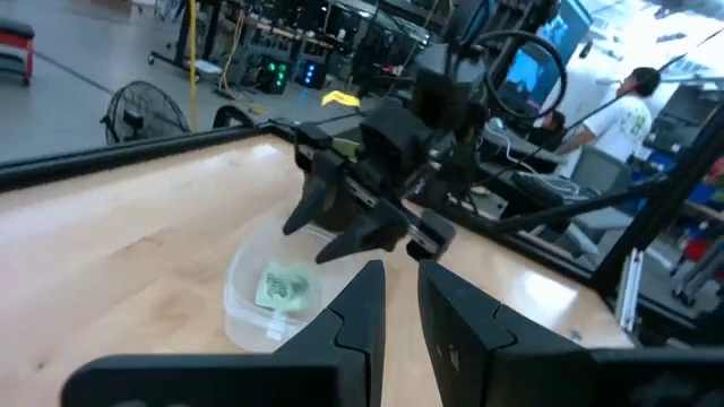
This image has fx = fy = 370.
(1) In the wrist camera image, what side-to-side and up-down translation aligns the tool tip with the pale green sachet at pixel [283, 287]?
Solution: Left 8.9 cm, down 13.7 cm
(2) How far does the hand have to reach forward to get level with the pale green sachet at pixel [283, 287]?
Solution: Roughly 20.6 cm
